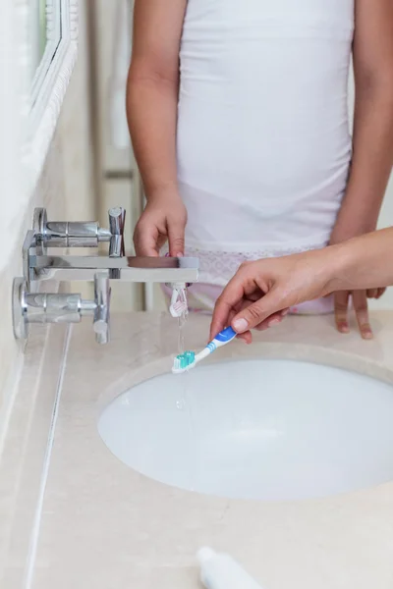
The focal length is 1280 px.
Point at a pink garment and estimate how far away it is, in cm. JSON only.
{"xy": [212, 293], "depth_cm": 174.6}
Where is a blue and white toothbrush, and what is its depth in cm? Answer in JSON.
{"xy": [196, 357], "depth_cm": 140.2}
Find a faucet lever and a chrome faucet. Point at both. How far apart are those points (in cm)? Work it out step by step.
Faucet lever: at (101, 307), depth ~ 126.1 cm
Chrome faucet: at (84, 270), depth ~ 131.1 cm
Difference across the image ~ 4.4 cm
Depth difference = 131.1 - 126.1 = 5.0 cm
Total distance = sqrt(difference across the image**2 + depth difference**2) = sqrt(4.4**2 + 5.0**2) = 6.7 cm
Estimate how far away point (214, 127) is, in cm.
170.7
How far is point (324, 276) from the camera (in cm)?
146.2
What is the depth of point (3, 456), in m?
1.164
